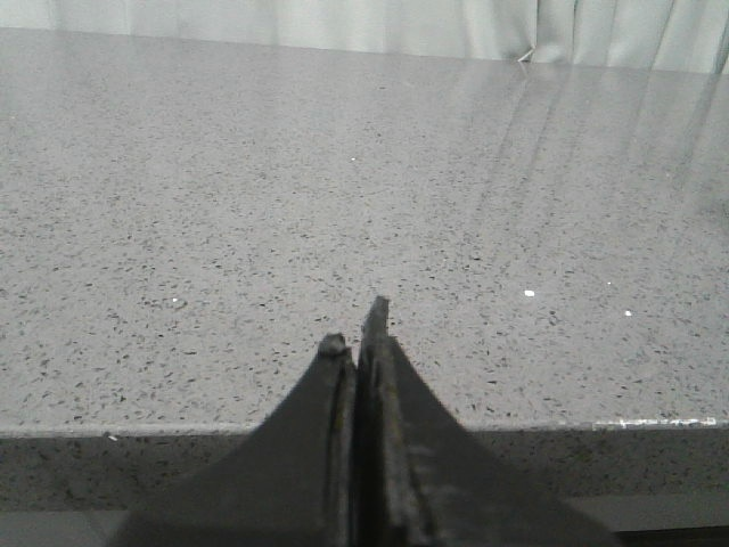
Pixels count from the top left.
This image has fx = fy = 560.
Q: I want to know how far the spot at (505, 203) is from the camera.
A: 35.2 cm.
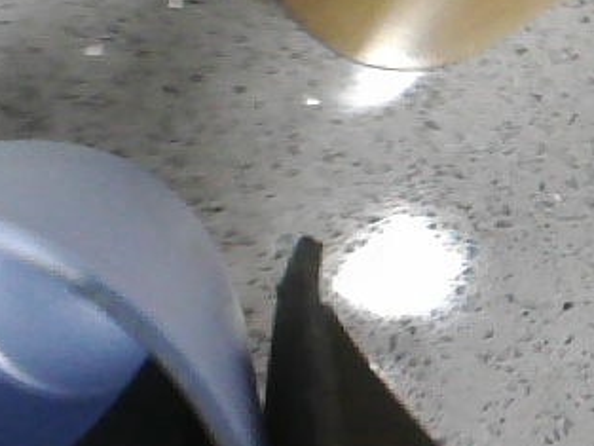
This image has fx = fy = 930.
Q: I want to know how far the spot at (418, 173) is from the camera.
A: 23.6 cm.
